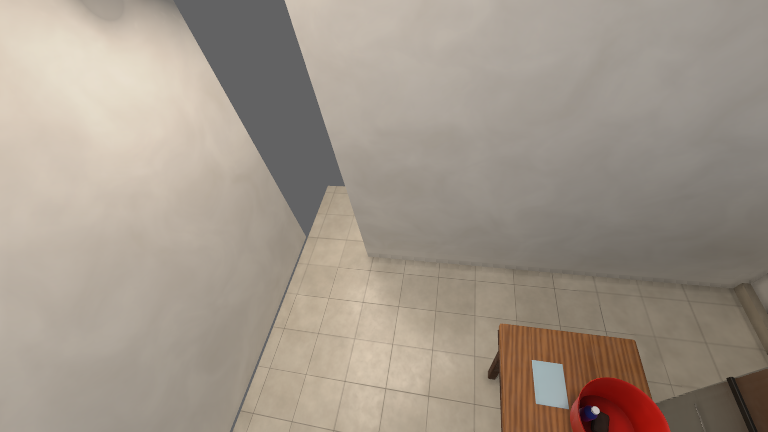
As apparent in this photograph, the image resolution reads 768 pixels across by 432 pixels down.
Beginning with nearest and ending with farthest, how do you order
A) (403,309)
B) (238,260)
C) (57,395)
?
(57,395) < (238,260) < (403,309)

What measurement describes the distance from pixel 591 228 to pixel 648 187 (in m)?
0.427

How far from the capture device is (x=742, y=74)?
4.120 ft

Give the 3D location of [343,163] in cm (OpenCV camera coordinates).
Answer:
(-25.8, -33.5, 203.8)

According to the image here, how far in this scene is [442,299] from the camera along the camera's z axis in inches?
101.57

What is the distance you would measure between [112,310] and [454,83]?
1.823 m

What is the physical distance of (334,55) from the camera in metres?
1.489

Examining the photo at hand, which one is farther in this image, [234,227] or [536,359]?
[234,227]

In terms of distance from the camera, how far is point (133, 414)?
4.925ft

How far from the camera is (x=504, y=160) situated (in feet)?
5.881

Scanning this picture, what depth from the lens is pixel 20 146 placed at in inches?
41.69

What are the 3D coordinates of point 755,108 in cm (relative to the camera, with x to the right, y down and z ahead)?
(156.5, -45.3, 134.5)

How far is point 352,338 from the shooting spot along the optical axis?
8.137ft

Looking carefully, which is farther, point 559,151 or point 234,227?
point 234,227

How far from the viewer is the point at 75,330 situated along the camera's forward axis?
1247 millimetres

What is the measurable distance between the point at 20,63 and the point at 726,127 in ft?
9.030

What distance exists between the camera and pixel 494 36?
1.306 metres

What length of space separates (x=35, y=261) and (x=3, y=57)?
66.7 cm

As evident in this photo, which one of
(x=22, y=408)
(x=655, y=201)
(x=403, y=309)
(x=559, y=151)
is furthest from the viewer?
(x=403, y=309)

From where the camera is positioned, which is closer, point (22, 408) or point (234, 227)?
point (22, 408)

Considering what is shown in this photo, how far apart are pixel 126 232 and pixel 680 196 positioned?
110.91 inches

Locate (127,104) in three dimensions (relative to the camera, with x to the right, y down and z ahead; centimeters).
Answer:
(-111.7, -48.6, 139.1)

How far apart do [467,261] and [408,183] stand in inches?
39.99
